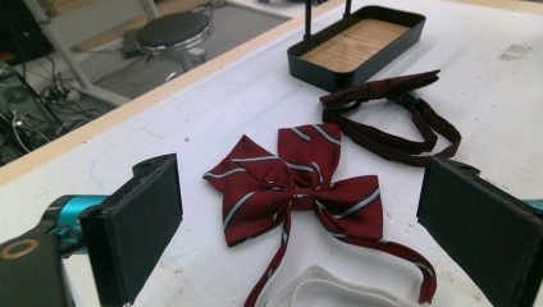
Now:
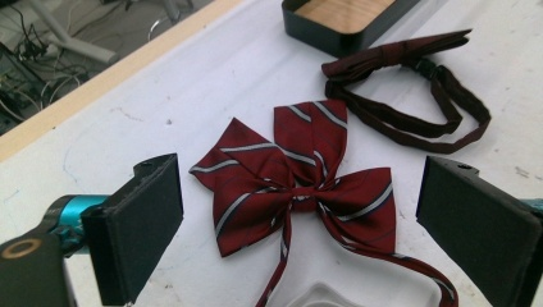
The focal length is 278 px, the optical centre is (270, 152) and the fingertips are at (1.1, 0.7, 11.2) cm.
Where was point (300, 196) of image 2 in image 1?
[299, 194]
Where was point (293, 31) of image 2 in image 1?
[296, 72]
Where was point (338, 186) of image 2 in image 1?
[333, 188]
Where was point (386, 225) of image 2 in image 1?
[374, 222]
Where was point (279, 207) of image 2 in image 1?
[281, 204]
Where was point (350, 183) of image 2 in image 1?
[343, 186]
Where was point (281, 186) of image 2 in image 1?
[282, 186]
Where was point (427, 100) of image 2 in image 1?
[408, 126]
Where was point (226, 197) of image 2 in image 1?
[234, 196]
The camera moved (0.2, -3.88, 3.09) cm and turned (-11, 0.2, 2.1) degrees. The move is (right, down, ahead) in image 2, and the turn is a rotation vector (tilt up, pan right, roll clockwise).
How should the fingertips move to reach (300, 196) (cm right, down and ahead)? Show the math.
Same point in image 1: (299, 194)
Lens distortion: small
Without the rotation = (299, 194) rotated by (11, -0.2, -2.1) degrees = (298, 139)
Disparity in y = 139 - 196 = -57 px
Pixels from centre = 139 - 152 = -13 px
Depth = (focal length * move down - pixels from centre * move ahead) / disparity = (278 * (-3.88) - (-13) * 3.09) / (-57) = (-1078.64 - (-40.17)) / (-57) = -1038.47 / (-57) = 18.2 cm
Right of the camera = (x - centre x) * depth / focal length = (300 - 270) * 18.2 / 278 = 2.0 cm
Down from the camera = (y - centre y) * depth / focal length = (196 - 152) * 18.2 / 278 = 2.9 cm
From the fingertips = (right, down, depth) - fingertips = (2.0, 2.9, 18.2) - (1.1, 0.7, 11.2) = (0.9, 2.2, 7.0) cm
Would the fingertips close on that exact spot? no
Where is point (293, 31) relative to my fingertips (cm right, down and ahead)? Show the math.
Same point in image 1: (296, 72)
Lens distortion: small
Without the rotation = (296, 72) rotated by (11, -0.2, -2.1) degrees = (293, 9)
Disparity in y = 9 - 31 = -22 px
Pixels from centre = 9 - 152 = -143 px
Depth = (focal length * move down - pixels from centre * move ahead) / disparity = (278 * (-3.88) - (-143) * 3.09) / (-22) = (-1078.64 - (-441.87)) / (-22) = -636.77 / (-22) = 28.9 cm
Right of the camera = (x - centre x) * depth / focal length = (293 - 270) * 28.9 / 278 = 2.4 cm
Down from the camera = (y - centre y) * depth / focal length = (31 - 152) * 28.9 / 278 = -12.6 cm
From the fingertips = (right, down, depth) - fingertips = (2.4, -12.6, 28.9) - (1.1, 0.7, 11.2) = (1.3, -13.3, 17.7) cm
Would the fingertips close on that exact spot? no
